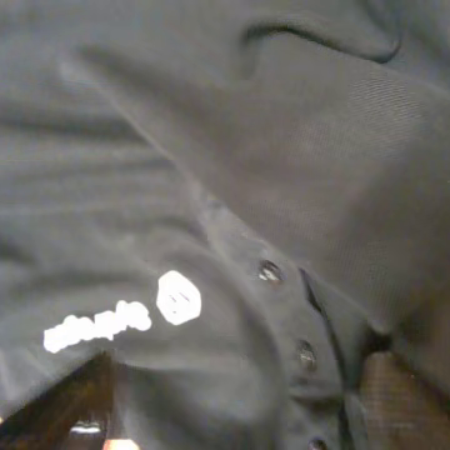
### What forward distance along the gripper's axis separates the fingertips from the white printed logo near (179, 304)?
around 8.4 centimeters

### left or right of the gripper, the white printed logo near (179, 304)?
left

### In the tool frame, where vertically is the garment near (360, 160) compared with the gripper's line of pointing?
up: 2.8 centimeters

### How far is it, along the gripper's heading, from the fingertips to the garment?
around 8.2 centimeters

### Is the garment to the gripper's left or to its right?
right

